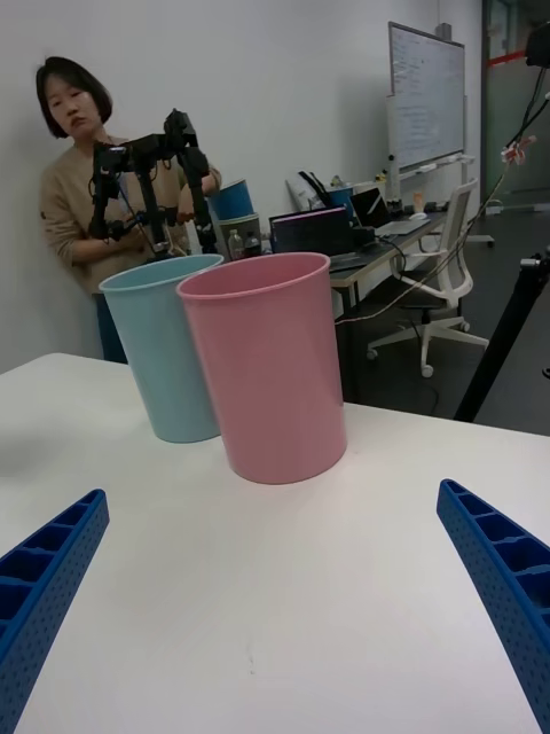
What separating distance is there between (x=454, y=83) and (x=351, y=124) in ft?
5.608

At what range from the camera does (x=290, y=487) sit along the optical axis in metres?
0.483

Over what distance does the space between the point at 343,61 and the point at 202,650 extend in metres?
3.359

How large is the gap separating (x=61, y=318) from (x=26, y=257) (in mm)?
235

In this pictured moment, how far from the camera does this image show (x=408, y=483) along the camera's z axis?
45.4cm

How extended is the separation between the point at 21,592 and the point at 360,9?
3.829 m

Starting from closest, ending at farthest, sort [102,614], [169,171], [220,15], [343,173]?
[102,614] → [169,171] → [220,15] → [343,173]

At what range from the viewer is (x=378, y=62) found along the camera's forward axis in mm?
3163

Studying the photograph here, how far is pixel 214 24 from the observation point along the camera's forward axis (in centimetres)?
200.8

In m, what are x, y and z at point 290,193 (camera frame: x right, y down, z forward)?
(0.111, -0.973, 2.470)

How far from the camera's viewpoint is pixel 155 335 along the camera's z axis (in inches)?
21.03

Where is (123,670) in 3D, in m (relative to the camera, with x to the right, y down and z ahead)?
(-0.108, 0.220, 0.326)

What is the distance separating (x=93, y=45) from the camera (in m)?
1.605

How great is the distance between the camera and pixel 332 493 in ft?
1.516

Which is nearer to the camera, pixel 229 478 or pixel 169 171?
pixel 229 478

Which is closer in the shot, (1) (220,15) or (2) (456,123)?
(1) (220,15)

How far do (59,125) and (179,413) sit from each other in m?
1.278

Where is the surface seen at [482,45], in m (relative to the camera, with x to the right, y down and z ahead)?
(2.264, -3.462, 4.738)

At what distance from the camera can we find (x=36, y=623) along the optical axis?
0.100 metres

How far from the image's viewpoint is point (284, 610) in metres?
0.349

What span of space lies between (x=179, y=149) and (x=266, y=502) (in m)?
0.970

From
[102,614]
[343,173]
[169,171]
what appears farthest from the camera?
[343,173]
